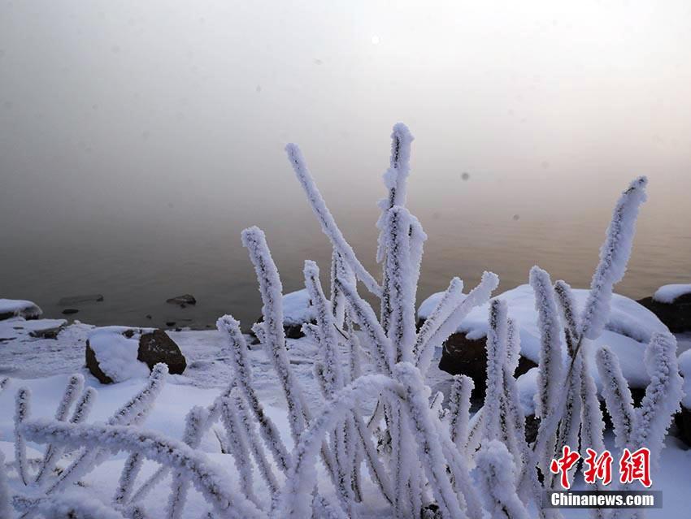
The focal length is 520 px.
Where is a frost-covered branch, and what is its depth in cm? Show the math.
Position in the image: (275, 324)
Endpoints: (254, 228), (297, 439)
Apparent span = √((297 - 254)² + (439 - 228)²) = 215 px
Real span ≈ 31.9 cm
Depth = focal length · real span / apparent span = 520 · 31.9 / 215 = 77.2 cm
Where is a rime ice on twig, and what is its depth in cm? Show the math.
Position in the image: (613, 259)
Endpoints: (587, 337), (641, 176)
Apparent span = √((641 - 587)² + (337 - 176)²) = 170 px
Real span ≈ 23.1 cm
Depth = focal length · real span / apparent span = 520 · 23.1 / 170 = 70.7 cm
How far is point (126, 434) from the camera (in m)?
0.602
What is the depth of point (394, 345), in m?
0.750
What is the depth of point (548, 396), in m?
0.779
